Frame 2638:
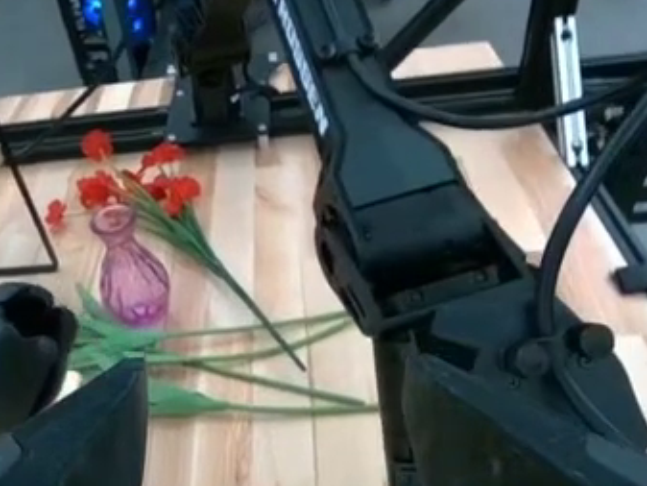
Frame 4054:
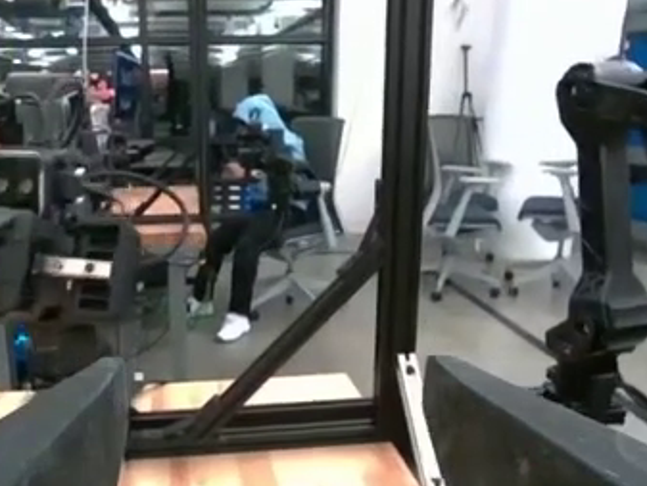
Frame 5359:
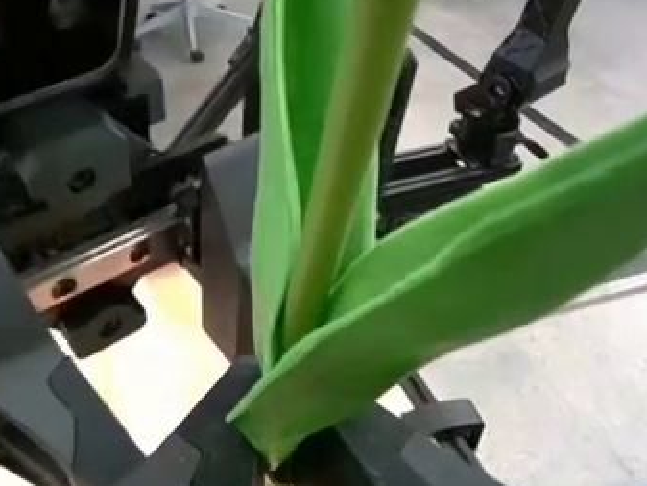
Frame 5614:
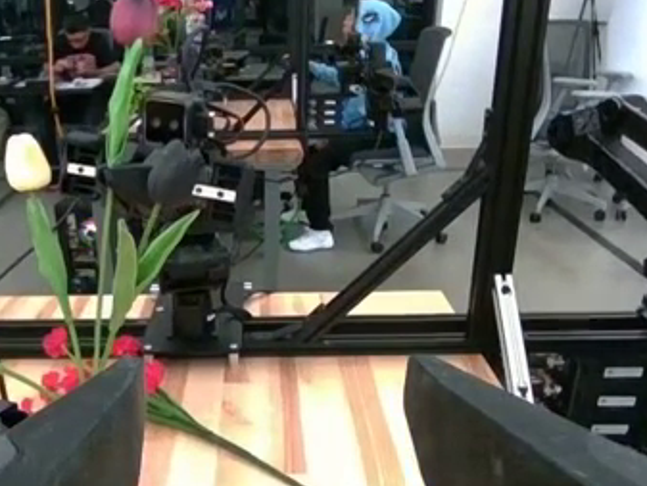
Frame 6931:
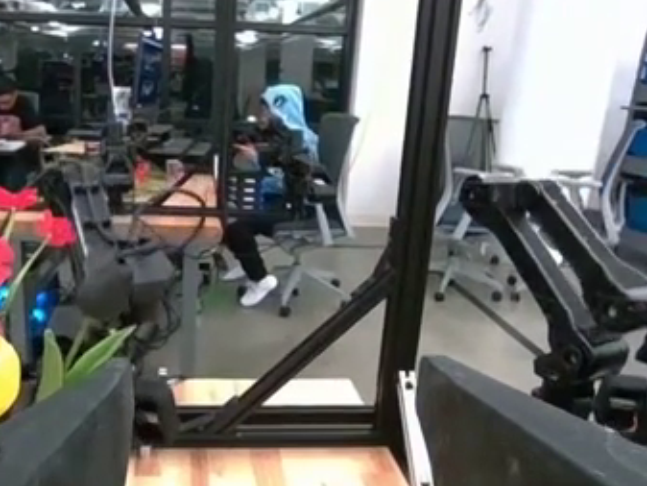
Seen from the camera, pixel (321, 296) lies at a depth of 3687 millimetres.
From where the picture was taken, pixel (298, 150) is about 2191 millimetres away.
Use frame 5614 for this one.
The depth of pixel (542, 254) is 3473 millimetres.
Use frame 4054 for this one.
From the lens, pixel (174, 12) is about 4284 millimetres away.
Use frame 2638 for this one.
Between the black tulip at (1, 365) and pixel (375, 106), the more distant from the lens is pixel (375, 106).
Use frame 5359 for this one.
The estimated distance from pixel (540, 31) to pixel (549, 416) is 1144 millimetres.
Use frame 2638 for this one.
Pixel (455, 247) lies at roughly 259 millimetres from the camera.
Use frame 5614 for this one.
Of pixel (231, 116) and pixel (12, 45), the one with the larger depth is pixel (12, 45).
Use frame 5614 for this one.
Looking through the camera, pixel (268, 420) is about 659 millimetres away.
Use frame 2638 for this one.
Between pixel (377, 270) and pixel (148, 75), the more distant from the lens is pixel (148, 75).
